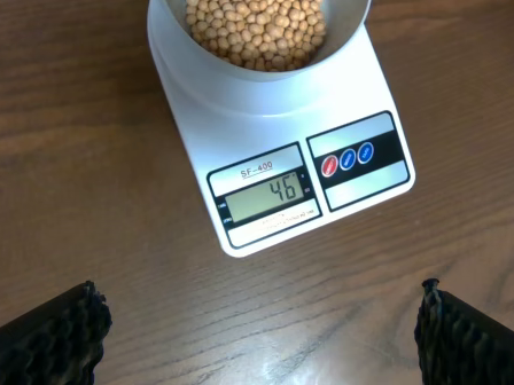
Operator: Would the hand remain short of the display following a 9 cm forward move along its axis?
Robot: Yes
Operator: Is the scale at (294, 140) within 1.2 cm of the gripper's line of approach?
Robot: No
Operator: What's the left-right separation from the fingertips to the display?
Robot: 0.8 cm right
